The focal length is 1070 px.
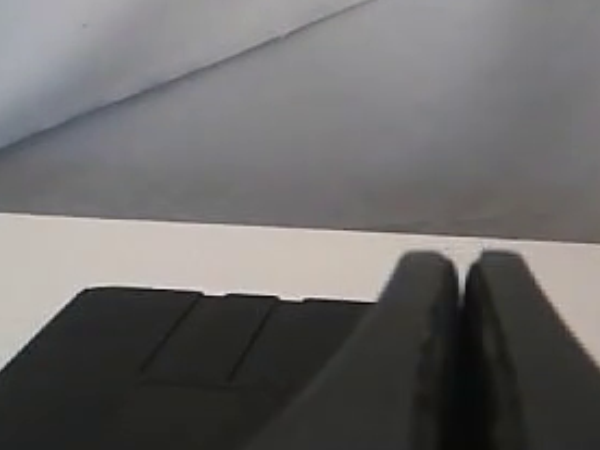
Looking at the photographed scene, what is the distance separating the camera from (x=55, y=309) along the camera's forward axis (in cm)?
64.6

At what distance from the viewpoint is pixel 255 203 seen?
1.021 metres

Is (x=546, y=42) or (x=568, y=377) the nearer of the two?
(x=568, y=377)

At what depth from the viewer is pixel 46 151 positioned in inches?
40.33

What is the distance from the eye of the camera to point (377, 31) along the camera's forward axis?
92.6 centimetres

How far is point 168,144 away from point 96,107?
0.071m

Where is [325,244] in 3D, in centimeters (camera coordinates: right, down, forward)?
(1.6, 1.3, 70.9)

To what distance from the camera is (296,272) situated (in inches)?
26.64

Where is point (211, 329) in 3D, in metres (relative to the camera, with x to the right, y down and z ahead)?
(-0.040, 0.048, 0.523)

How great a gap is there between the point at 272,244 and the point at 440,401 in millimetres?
624

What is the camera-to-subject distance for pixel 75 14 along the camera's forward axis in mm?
949

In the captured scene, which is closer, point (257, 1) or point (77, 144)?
point (257, 1)

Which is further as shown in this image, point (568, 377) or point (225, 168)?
point (225, 168)

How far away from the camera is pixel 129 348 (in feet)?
1.671

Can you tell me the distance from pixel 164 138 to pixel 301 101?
5.17 inches

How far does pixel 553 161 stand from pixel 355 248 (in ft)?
1.057

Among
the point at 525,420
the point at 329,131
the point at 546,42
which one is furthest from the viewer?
the point at 329,131

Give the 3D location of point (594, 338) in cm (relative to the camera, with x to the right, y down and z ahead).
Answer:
(16.4, 6.4, 59.7)

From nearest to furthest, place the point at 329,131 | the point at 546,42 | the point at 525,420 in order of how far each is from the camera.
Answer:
the point at 525,420, the point at 546,42, the point at 329,131

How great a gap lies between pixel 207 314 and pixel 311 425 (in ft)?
1.503

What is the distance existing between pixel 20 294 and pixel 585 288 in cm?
33.4

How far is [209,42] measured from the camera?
0.952 meters

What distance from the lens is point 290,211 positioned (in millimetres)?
1020
